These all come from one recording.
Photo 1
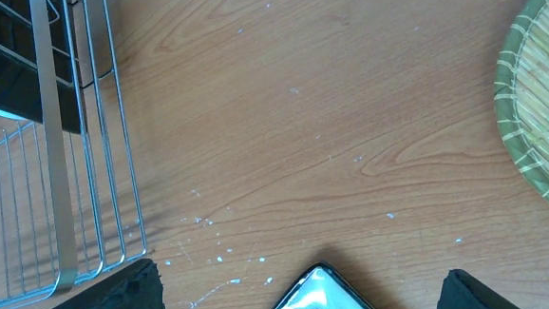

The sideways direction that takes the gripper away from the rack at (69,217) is right.
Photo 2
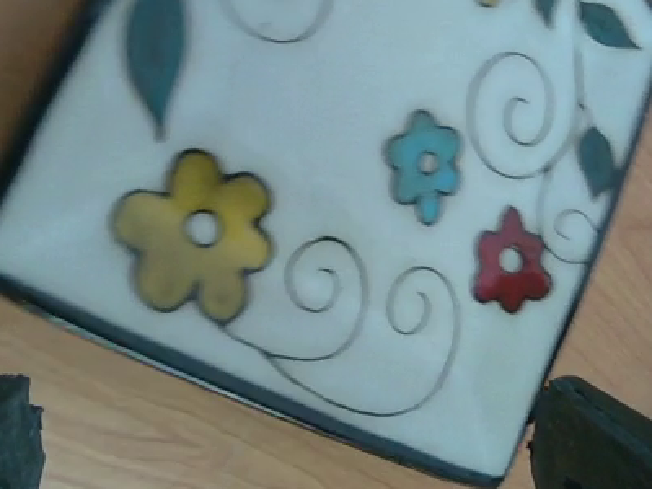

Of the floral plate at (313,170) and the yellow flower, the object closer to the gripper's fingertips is the yellow flower.
